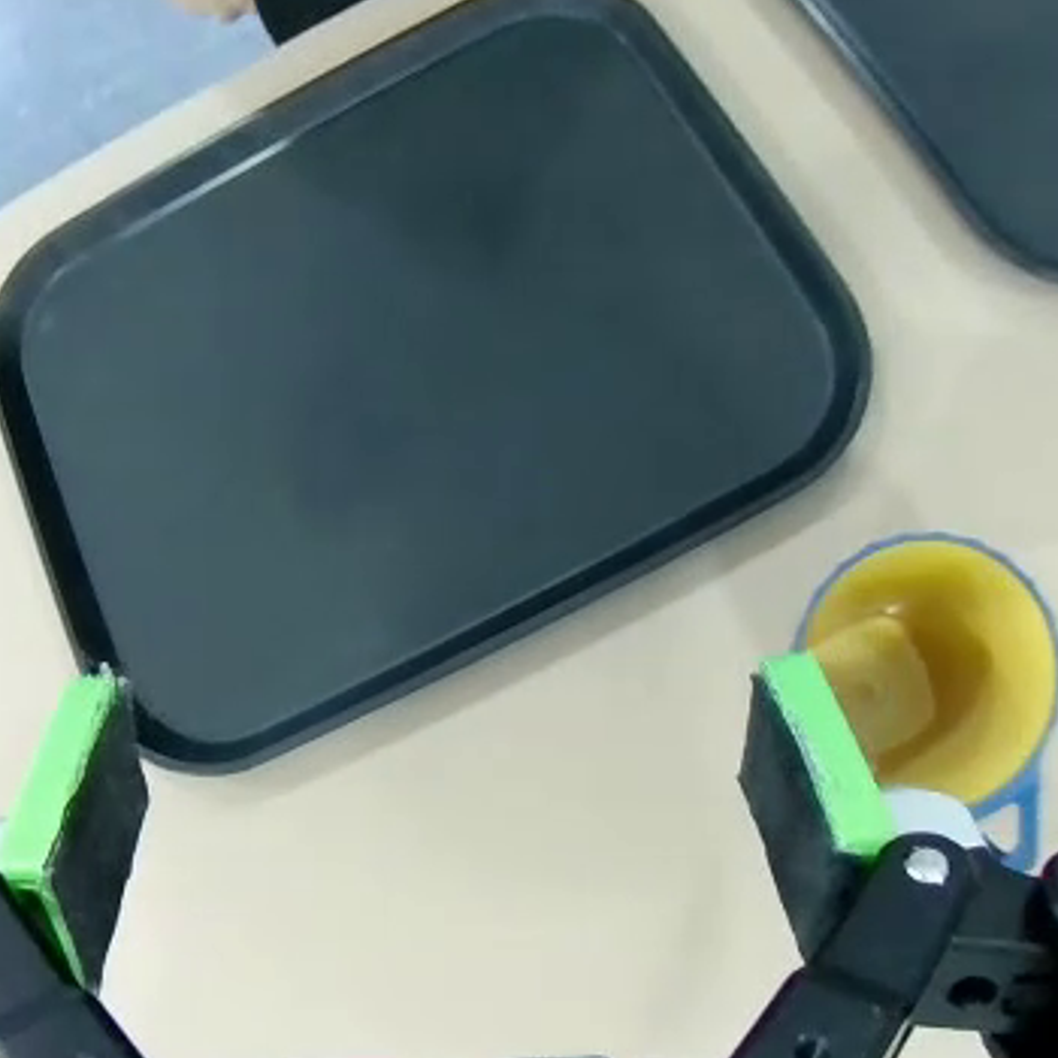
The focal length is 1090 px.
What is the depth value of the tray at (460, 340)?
I'd estimate 448mm.

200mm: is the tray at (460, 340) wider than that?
Yes

